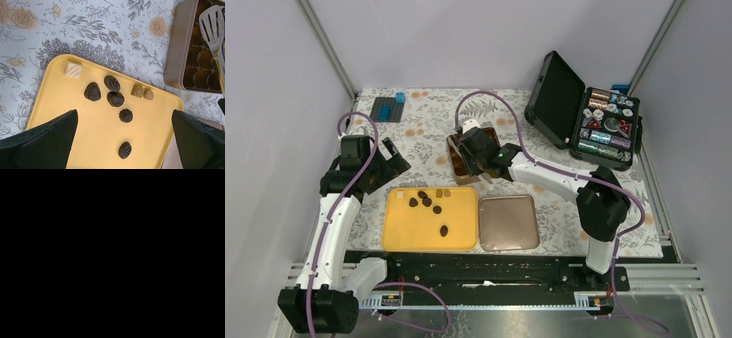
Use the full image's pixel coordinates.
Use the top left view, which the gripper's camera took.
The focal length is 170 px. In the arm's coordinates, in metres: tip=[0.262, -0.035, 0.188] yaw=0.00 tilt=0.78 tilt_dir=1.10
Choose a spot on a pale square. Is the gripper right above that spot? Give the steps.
Pale square: at (72, 69)
Spot straight below the gripper: (88, 87)
Gap right in the image ≈ -0.027 m
Gap up in the image ≈ 0.033 m
Image right, in the arm's axes = (cos(yaw), sin(yaw)) = (cos(0.00), sin(0.00)) = (1.000, 0.000)
Image up, in the arm's axes = (-sin(yaw), cos(yaw)) = (0.000, 1.000)
Move = gap right × image right + gap up × image up = -0.027 × (1.000, 0.000) + 0.033 × (0.000, 1.000) = (-0.027, 0.033) m
New position = tip + move = (0.262, -0.035) + (-0.027, 0.033) = (0.235, -0.002) m
Length of the move = √((-0.027)² + 0.033²) = 0.043 m
Lined up (within 0.02 m)? 0.043 ≥ 0.02, so no
